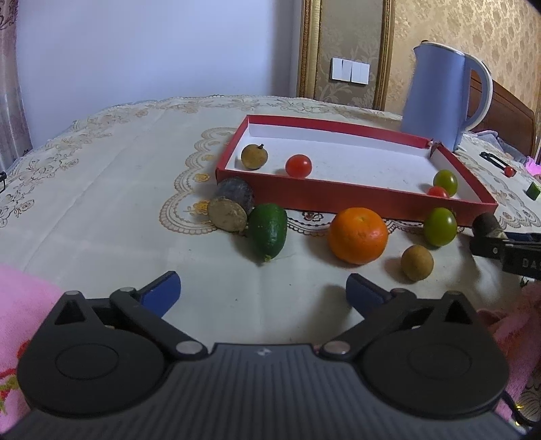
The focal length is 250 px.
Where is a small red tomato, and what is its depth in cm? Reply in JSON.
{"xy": [299, 164], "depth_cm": 24.7}
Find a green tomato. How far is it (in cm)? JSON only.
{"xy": [440, 225], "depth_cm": 17.4}
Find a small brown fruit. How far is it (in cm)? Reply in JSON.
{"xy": [416, 262], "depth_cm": 14.8}
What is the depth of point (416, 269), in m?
0.147
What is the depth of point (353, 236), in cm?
15.7
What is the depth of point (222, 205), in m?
0.180
